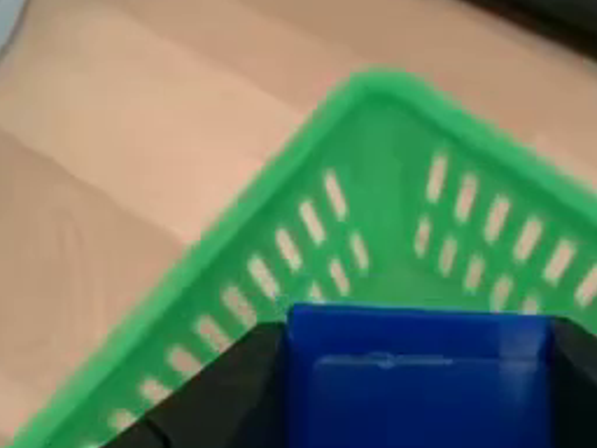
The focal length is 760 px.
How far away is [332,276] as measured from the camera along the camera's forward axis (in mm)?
159

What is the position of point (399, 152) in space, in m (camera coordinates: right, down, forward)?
(0.019, -0.013, 0.142)

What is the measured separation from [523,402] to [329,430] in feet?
0.077

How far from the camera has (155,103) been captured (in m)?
0.208

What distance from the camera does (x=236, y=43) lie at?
0.213m

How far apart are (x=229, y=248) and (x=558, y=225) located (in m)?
0.056

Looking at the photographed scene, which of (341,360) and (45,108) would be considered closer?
(341,360)

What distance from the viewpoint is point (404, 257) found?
169 mm

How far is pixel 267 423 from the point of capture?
84 mm

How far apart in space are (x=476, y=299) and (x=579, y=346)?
6.8 centimetres

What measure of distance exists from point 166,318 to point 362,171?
46mm

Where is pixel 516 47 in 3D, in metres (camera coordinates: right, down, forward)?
(0.059, -0.048, 0.201)

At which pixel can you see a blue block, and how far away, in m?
[418,439], 0.089 m

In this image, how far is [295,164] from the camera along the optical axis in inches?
5.20

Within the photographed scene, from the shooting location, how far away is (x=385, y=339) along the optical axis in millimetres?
91

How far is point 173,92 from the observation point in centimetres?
20.9

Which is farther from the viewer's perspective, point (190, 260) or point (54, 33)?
point (54, 33)

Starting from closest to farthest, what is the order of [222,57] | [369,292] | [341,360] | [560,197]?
[341,360], [560,197], [369,292], [222,57]
